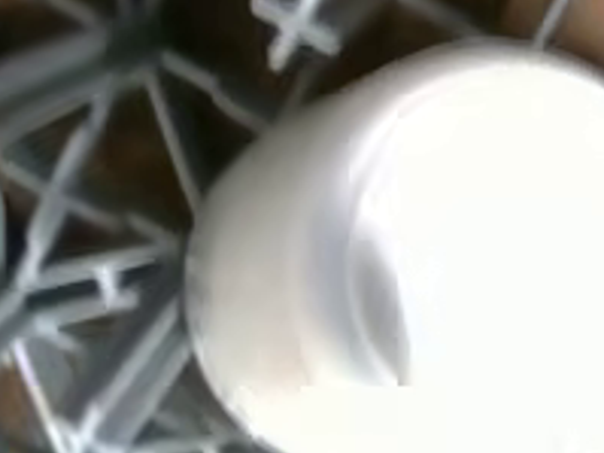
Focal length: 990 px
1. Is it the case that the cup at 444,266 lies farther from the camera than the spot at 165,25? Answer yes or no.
no
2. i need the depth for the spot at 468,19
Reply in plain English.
Measured from the camera, the spot at 468,19 is 8 inches away.
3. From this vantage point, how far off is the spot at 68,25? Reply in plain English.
The estimated depth of the spot at 68,25 from the camera is 9 inches.
